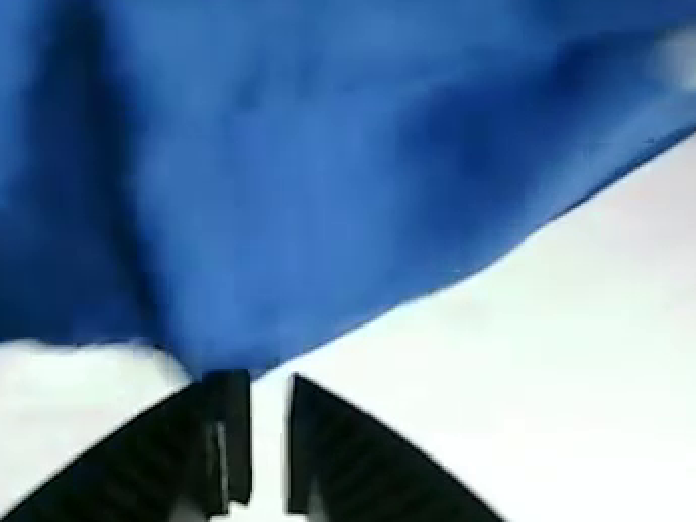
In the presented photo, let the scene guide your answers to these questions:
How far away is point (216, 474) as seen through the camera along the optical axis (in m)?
0.120

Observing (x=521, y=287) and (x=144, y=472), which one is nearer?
(x=144, y=472)

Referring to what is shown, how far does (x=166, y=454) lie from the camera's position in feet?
0.369

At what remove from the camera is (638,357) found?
0.626 ft

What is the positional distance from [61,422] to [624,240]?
11.1cm

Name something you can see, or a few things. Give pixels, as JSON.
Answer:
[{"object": "blue shirt", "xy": [319, 109]}]

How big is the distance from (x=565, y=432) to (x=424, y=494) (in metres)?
0.102

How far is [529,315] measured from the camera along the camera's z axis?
0.583 feet

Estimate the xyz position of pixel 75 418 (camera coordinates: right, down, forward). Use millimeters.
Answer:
(-52, 30, 170)

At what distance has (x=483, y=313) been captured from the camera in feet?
0.575

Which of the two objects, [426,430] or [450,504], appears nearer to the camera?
[450,504]

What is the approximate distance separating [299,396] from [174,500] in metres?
0.032

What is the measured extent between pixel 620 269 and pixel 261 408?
0.074 meters

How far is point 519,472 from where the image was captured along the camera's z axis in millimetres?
206

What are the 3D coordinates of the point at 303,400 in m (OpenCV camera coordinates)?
(-0.006, 0.020, 0.130)

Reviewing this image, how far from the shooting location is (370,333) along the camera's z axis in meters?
0.172

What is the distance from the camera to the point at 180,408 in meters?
0.123
